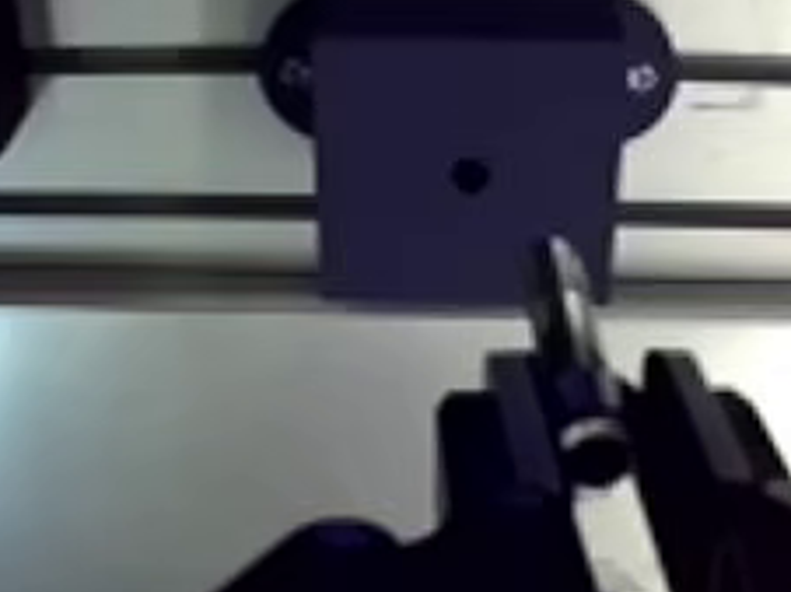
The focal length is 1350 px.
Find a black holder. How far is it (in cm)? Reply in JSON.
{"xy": [463, 68], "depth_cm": 31.1}
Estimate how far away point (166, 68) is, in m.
0.397
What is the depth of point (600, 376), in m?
0.171
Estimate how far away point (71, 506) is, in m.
0.480
